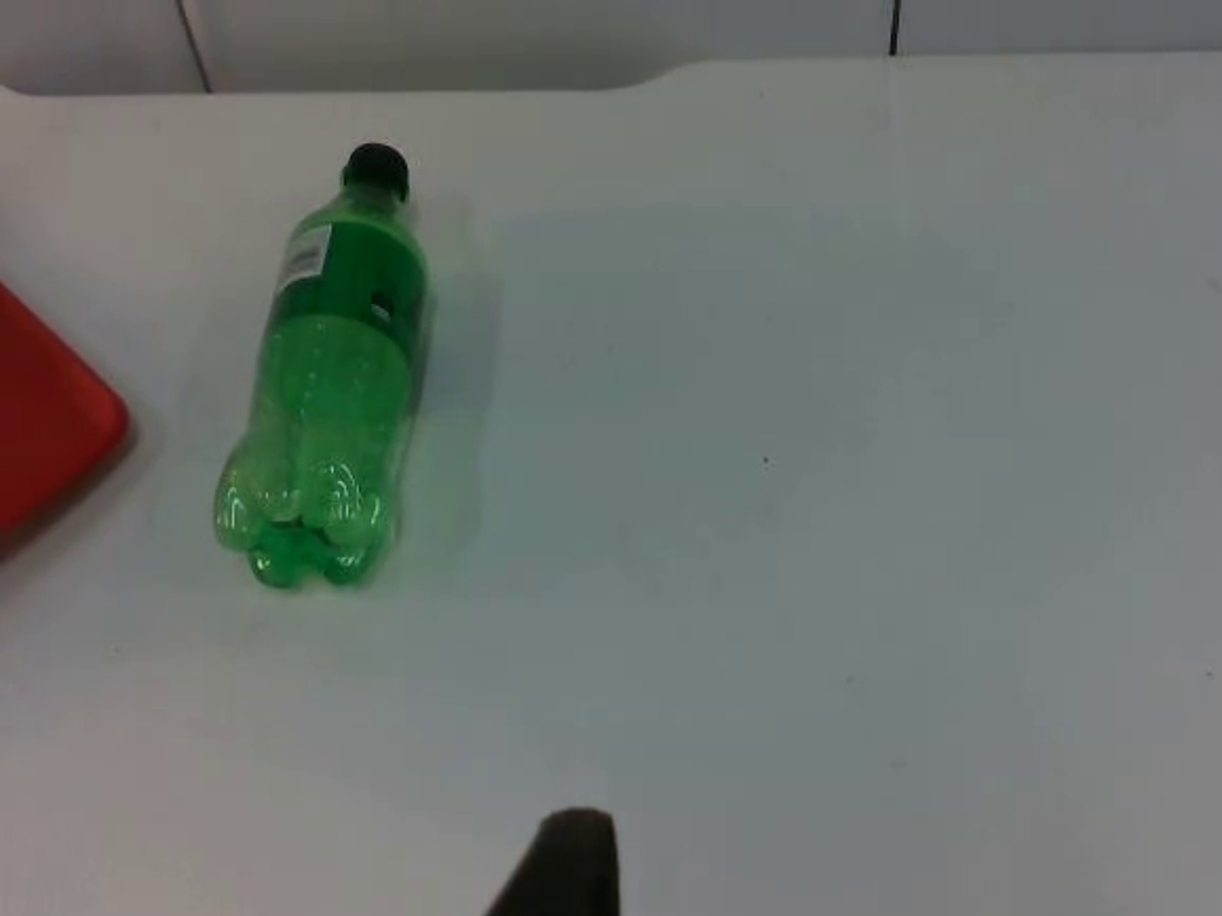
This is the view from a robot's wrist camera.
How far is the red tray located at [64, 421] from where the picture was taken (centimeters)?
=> Approximately 55.0 cm.
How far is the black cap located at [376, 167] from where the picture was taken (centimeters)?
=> Approximately 59.8 cm.
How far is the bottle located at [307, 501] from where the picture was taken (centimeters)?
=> Approximately 46.5 cm.
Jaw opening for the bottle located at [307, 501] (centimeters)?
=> That'd be about 6.1 cm.
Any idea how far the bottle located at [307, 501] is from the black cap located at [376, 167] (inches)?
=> Around 8.1 in.
